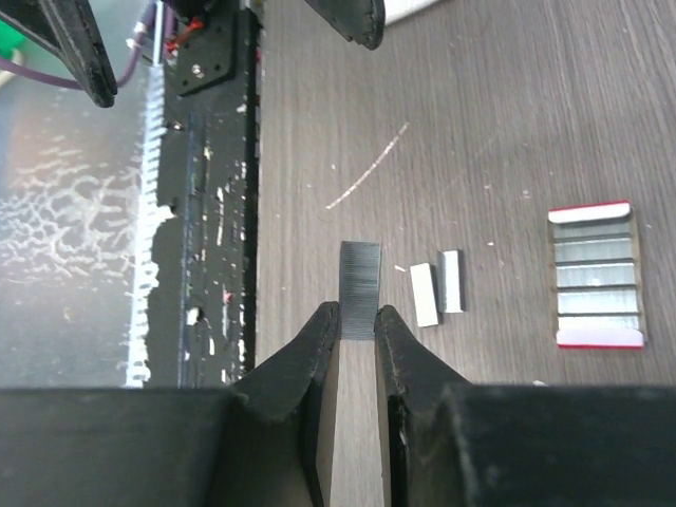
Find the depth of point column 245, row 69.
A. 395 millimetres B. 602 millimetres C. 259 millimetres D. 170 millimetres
A
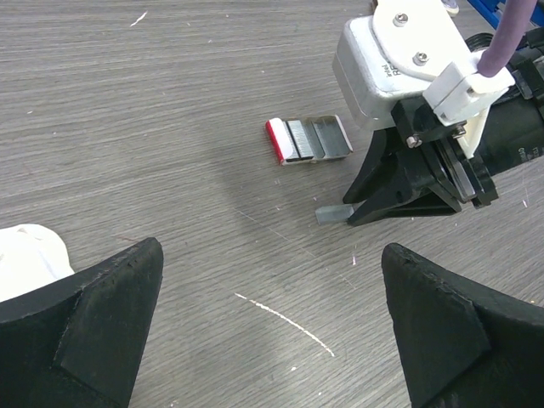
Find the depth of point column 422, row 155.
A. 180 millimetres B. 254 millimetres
A
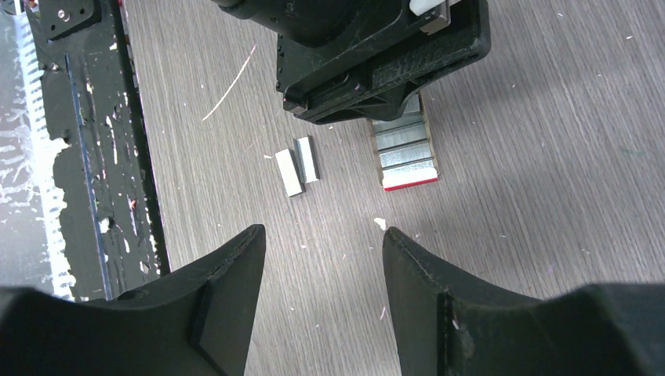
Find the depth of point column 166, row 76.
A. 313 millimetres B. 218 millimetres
A
